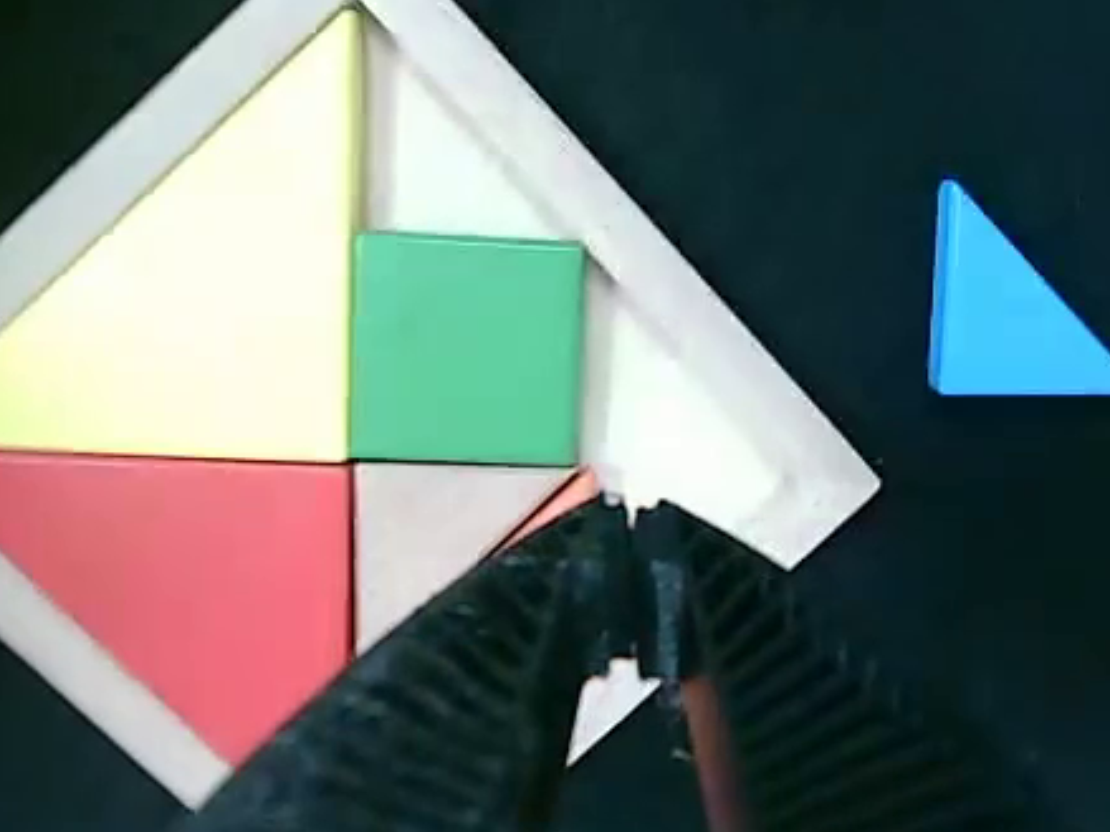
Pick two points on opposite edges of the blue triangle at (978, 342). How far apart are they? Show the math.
Physical size ≈ 2.5 cm
Edge pixels: (930, 386), (1046, 281)
Apparent size = √((1046 − 930)² + (386 − 281)²) = 156 px
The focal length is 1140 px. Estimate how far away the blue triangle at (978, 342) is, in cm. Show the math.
Distance = focal length × physical size / apparent size = 1140 × 2.5 / 156 = 18.3 cm
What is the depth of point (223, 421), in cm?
18.2
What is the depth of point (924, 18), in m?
0.185
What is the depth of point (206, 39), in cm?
17.4
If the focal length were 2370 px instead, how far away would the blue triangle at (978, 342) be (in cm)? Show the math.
Distance = focal length × physical size / apparent size = 2370 × 2.5 / 156 = 38.0 cm
